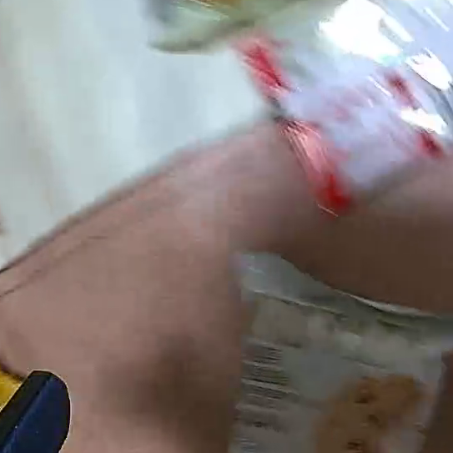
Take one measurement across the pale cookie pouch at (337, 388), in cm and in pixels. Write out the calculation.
Actual span ≈ 7.9 cm
Opposite edges: (241, 381), (438, 396)
Span in pixels = √((438 − 241)² + (396 − 381)²) = 198 px
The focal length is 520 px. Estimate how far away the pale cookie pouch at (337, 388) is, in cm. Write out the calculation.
Depth = focal length × actual span ÷ span in pixels = 520 × 7.9 ÷ 198 = 20.7 cm
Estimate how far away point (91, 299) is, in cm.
22.0
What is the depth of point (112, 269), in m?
0.215
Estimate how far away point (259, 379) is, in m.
0.201
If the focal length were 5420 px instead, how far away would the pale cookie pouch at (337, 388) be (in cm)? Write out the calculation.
Depth = focal length × actual span ÷ span in pixels = 5420 × 7.9 ÷ 198 = 216.3 cm
